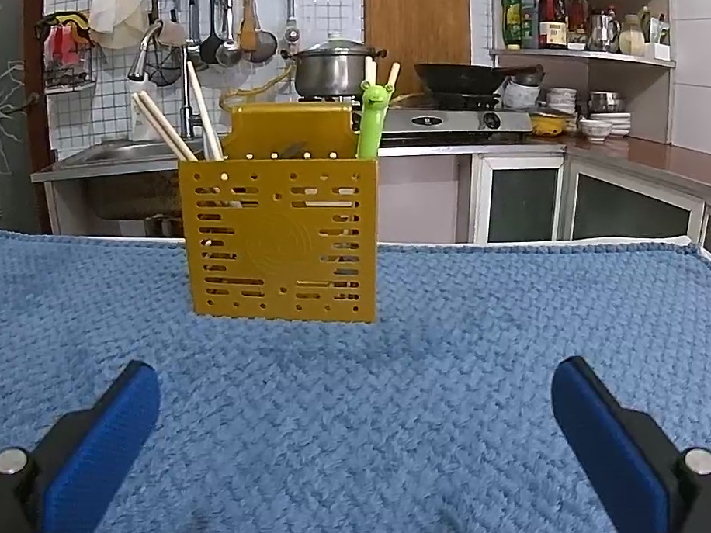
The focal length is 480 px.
Operator: Compared with 25 centimeters, is the yellow holder seen at (280, 227) wider?
Options: Yes | No
Robot: No
Operator: Given the yellow holder seen at (280, 227), is the blue towel seen at (353, 518) down or up from it in the picture?
Options: up | down
Robot: down
Operator: To get to the yellow holder seen at (280, 227), which way along the depth axis does the blue towel seen at (353, 518) move, closer to the camera or farther from it?
Options: farther | closer
Robot: farther
